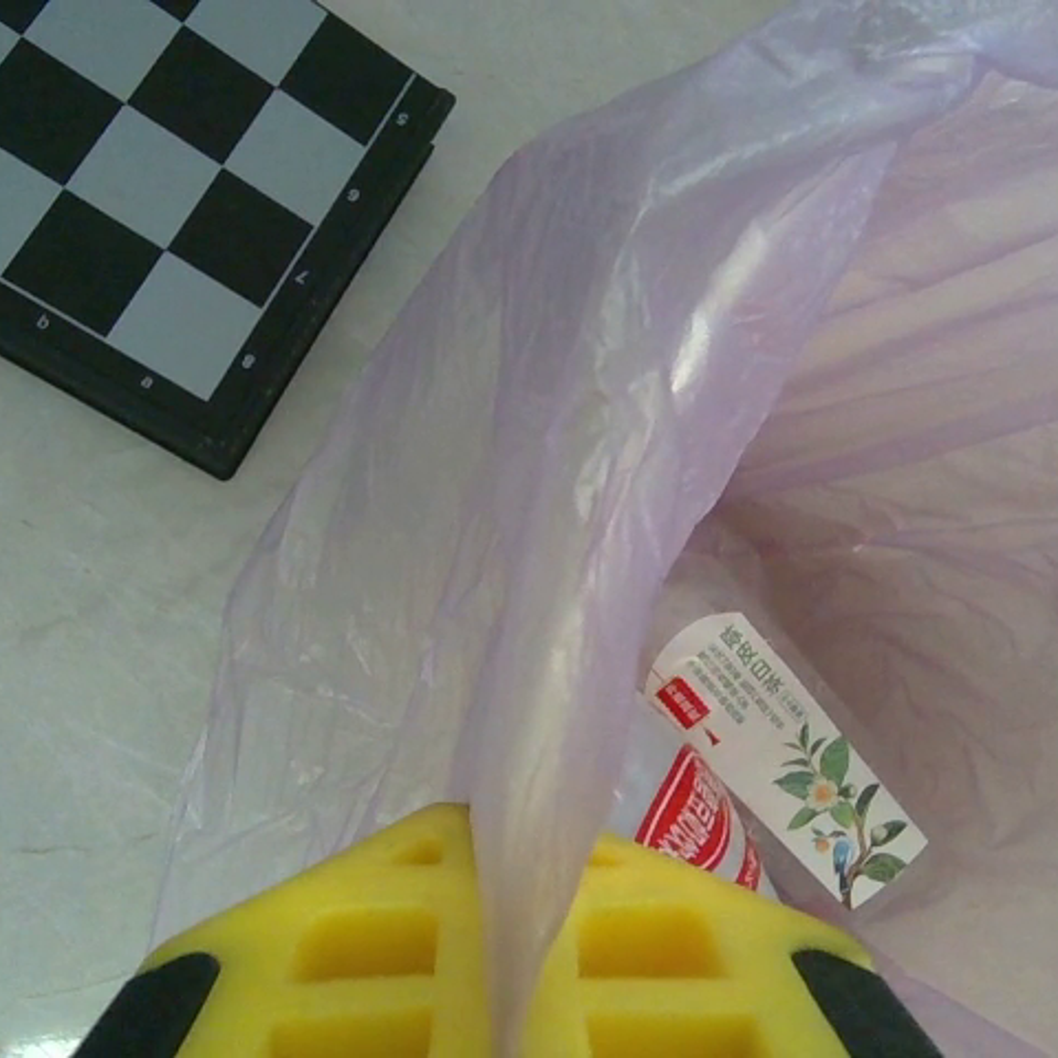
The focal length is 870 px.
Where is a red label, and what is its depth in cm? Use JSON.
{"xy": [697, 821], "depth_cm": 27.2}
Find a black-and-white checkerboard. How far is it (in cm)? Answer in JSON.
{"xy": [91, 199], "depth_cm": 30.9}
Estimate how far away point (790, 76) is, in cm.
10.3
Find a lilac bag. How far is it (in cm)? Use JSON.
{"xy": [598, 441], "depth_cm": 8.3}
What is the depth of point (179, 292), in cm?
31.6
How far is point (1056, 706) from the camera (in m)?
0.277
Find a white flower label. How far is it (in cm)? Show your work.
Position in the image: (785, 761)
Edges: (678, 636), (888, 882)
Span in the image = √((888 - 678)² + (882 - 636)²) = 323 px
Real span ≈ 11.6 cm
Depth = focal length × real span / span in the image = 870 × 11.6 / 323 = 31.2 cm
